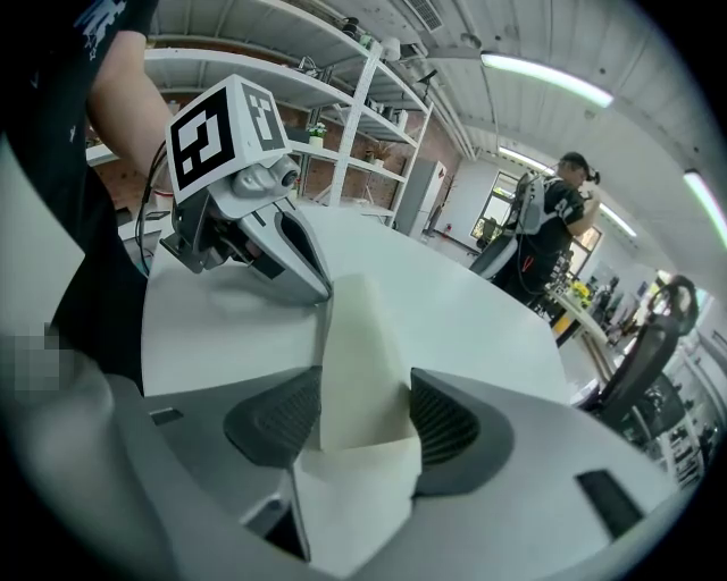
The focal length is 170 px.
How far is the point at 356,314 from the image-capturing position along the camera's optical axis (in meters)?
0.158

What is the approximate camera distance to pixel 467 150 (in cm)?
318.5

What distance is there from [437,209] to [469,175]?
1.632m

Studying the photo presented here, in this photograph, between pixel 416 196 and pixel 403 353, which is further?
pixel 416 196

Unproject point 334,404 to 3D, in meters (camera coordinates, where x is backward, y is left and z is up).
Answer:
(-0.105, 0.022, -0.082)

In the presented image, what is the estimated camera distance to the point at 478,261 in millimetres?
1152

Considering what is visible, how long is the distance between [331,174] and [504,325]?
85.34 inches

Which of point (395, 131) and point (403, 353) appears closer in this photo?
point (403, 353)

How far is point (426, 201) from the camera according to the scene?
255.1 cm

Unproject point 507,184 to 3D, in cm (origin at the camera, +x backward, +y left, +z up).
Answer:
(-353.0, -394.7, 287.7)

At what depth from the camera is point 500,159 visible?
3.307 metres

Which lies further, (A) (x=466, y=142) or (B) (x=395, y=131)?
(A) (x=466, y=142)

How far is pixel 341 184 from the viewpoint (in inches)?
48.86

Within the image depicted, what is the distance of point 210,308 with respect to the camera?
13.3cm

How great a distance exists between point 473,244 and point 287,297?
5654 mm

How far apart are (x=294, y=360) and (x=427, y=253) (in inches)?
17.00

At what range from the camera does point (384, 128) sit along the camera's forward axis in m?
1.263
